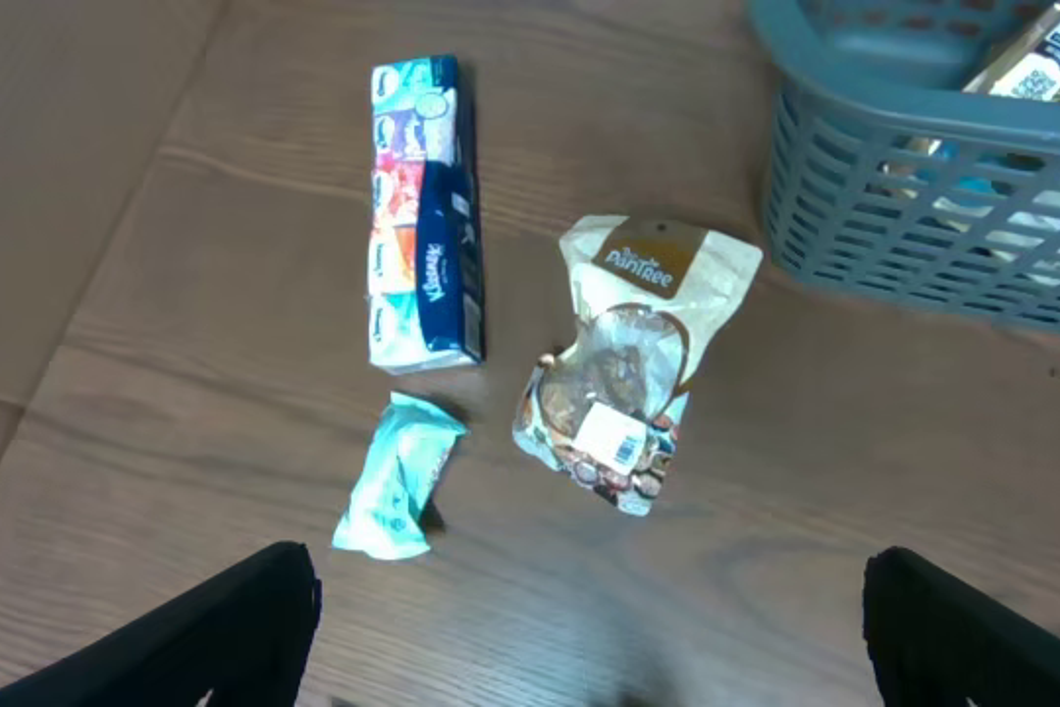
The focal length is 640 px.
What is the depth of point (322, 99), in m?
0.605
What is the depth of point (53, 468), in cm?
53.0
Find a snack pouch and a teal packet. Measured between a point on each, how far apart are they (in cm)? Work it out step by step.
Snack pouch: pixel (664, 273), depth ≈ 47.1 cm
Teal packet: pixel (419, 431), depth ≈ 45.8 cm
Offset in the image plane ≈ 21.1 cm
Depth offset = 47.1 − 45.8 = 1.3 cm
Straight-line distance = √(offset in the image plane² + depth offset²) = √(21.1² + 1.3²) = 21.1 cm
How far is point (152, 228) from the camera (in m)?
0.583
